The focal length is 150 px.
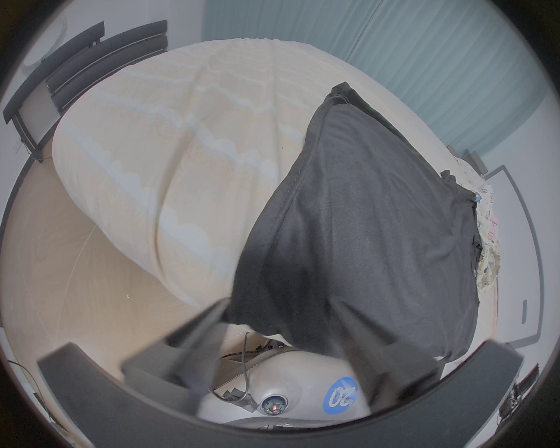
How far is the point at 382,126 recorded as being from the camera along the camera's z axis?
22.7 cm

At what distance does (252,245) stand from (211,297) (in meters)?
0.049

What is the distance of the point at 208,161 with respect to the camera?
11.1cm

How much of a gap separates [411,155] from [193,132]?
1.223 feet

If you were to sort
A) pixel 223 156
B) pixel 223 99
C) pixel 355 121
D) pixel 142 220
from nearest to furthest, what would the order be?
1. pixel 142 220
2. pixel 223 156
3. pixel 223 99
4. pixel 355 121

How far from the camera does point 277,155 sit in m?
0.130

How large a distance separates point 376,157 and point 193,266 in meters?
0.234

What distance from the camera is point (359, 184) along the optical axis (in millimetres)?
143

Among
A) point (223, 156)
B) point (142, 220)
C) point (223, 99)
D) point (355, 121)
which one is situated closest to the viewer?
point (142, 220)

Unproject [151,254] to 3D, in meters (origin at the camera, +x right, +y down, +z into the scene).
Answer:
(-0.092, 0.022, 0.089)

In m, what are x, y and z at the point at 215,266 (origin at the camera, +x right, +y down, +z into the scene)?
(-0.041, 0.027, 0.092)

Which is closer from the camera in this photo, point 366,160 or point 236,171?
point 236,171

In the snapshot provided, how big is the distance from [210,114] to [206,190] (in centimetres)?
9.3

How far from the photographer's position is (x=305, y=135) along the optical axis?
0.157 m

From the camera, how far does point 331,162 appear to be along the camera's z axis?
0.462 ft

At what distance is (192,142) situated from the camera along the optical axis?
0.111 meters

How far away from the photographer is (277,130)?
0.145m

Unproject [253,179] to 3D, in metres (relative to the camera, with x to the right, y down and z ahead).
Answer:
(-0.019, -0.035, 0.115)

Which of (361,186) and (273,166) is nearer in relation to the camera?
(273,166)

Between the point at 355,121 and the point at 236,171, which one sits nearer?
the point at 236,171

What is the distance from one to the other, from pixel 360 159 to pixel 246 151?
129mm

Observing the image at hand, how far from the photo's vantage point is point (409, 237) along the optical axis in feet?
0.460
